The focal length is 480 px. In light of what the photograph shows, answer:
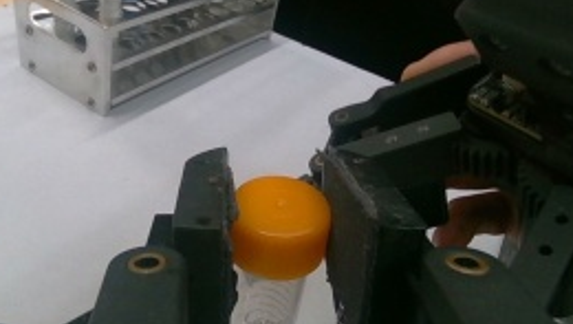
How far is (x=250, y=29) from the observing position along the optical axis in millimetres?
490

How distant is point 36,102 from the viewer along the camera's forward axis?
0.347 m

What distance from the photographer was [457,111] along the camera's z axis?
0.181m

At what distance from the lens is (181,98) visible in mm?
400

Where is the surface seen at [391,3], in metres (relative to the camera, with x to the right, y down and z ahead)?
(0.206, -0.319, 1.012)

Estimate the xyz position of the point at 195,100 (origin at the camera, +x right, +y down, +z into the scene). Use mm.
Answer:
(-78, -52, 403)

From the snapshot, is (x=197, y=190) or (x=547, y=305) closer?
(x=197, y=190)

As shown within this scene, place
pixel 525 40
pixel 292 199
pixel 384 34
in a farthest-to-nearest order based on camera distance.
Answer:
pixel 384 34 > pixel 525 40 > pixel 292 199

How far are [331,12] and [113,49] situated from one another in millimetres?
828

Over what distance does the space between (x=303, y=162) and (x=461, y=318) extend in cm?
30.9

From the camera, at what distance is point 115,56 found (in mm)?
333

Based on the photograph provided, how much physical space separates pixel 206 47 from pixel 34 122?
16.9 cm

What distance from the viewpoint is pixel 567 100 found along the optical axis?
0.463 feet

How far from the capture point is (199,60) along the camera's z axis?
17.11 inches

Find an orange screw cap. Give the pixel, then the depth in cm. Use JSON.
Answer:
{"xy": [283, 223], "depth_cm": 9.9}

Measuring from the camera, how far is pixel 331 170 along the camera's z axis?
0.108 meters

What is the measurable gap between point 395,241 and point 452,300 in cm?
1.4

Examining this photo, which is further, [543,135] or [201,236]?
[543,135]
